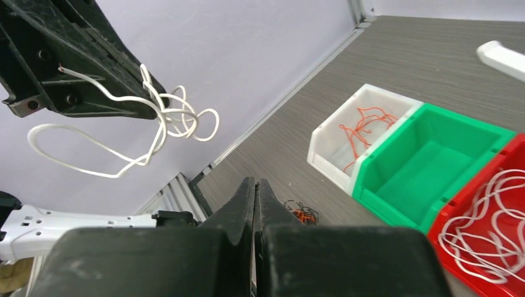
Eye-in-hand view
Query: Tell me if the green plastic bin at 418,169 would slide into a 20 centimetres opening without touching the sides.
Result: yes
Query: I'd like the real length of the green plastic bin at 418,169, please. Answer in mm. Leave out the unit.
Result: 184
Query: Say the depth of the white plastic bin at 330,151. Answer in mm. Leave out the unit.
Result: 533
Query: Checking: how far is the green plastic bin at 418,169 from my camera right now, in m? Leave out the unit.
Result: 0.433
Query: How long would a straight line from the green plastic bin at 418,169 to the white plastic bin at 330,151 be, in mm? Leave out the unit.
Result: 156
